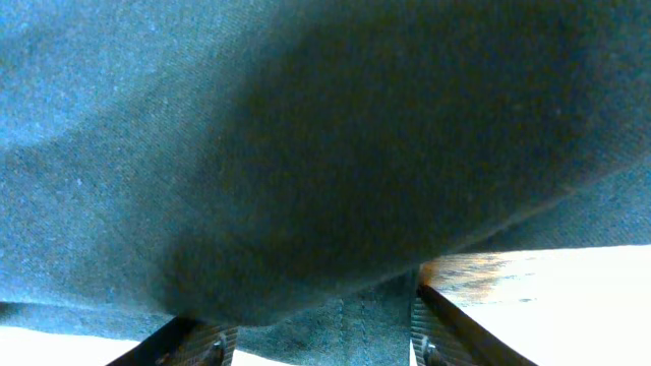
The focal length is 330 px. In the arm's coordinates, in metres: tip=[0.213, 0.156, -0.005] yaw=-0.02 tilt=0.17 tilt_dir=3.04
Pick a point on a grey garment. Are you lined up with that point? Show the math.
Grey garment: pixel (262, 148)
Spot straight below the gripper: (323, 297)
Offset right in the image ≈ -0.016 m
Offset up in the image ≈ 0.044 m
Image right, in the arm's axes = (cos(yaw), sin(yaw)) = (cos(-0.02), sin(-0.02)) = (1.000, -0.020)
Image up, in the arm's axes = (-sin(yaw), cos(yaw)) = (0.020, 1.000)
Move = offset right × image right + offset up × image up = -0.016 × (1.000, -0.020) + 0.044 × (0.020, 1.000) = (-0.015, 0.044) m
New position = tip + move = (0.213, 0.156) + (-0.015, 0.044) = (0.198, 0.200) m
Length of the move = √((-0.015)² + 0.044²) = 0.046 m
Lined up (within 0.02 m)? 0.046 ≥ 0.02, so no
